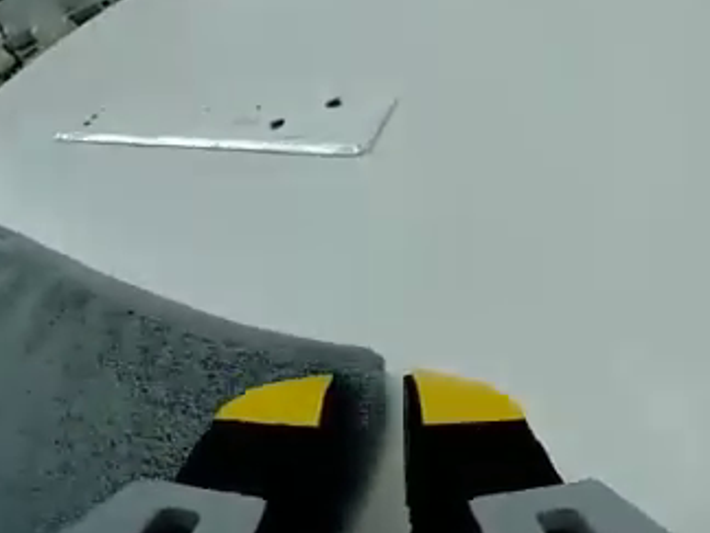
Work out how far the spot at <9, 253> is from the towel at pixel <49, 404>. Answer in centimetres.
11.7 centimetres
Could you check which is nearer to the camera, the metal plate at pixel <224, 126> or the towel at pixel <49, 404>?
the towel
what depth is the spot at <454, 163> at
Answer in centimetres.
19.6 centimetres
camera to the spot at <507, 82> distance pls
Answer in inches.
8.9 inches
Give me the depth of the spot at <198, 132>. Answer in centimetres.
26.8 centimetres
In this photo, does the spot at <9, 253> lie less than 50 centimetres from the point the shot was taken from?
yes
